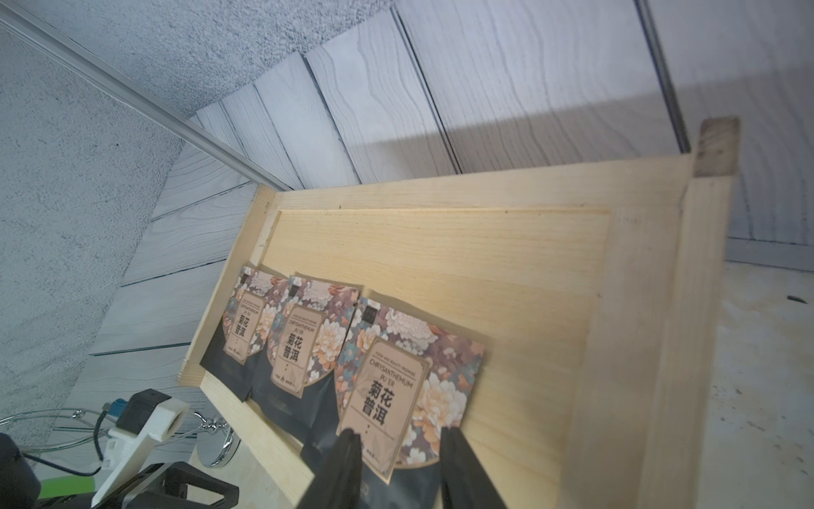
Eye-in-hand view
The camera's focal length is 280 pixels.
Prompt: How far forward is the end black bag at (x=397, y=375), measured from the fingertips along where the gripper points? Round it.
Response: 0.04 meters

